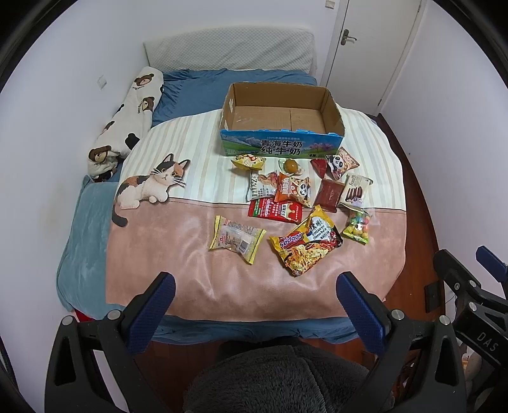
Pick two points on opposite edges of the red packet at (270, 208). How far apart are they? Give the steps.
True size ≈ 13.4 cm
Endpoints: (249, 206), (302, 213)
Apparent size = √((302 - 249)² + (213 - 206)²) = 53 px
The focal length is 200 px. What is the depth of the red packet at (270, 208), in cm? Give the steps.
Distance = focal length × true size / apparent size = 200 × 13.4 / 53 = 50.6 cm
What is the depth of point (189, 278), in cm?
42.8
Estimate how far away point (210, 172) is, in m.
0.520
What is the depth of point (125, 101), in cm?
95.1
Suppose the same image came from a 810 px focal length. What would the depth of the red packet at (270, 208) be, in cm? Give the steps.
Distance = focal length × true size / apparent size = 810 × 13.4 / 53 = 204.8 cm
